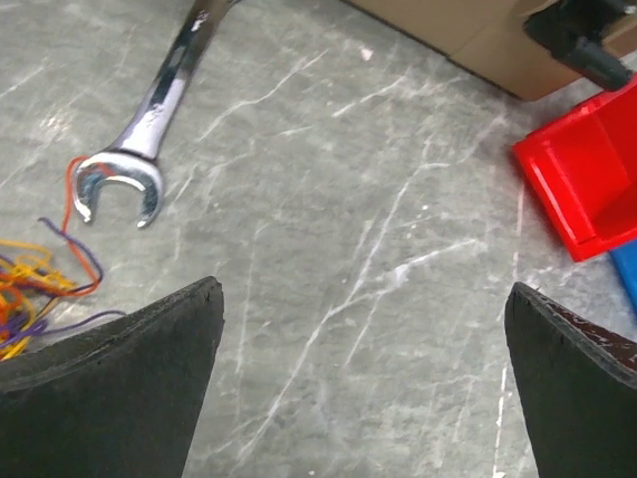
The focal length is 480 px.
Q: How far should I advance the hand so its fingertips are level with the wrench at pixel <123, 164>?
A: Around 12.9 cm forward.
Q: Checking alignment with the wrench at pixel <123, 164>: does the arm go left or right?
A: Left.
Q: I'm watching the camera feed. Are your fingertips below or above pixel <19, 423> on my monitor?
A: In the image, the fingertips are above pixel <19, 423>.
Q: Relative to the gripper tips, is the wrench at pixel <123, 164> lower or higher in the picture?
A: The wrench at pixel <123, 164> is higher in the picture.
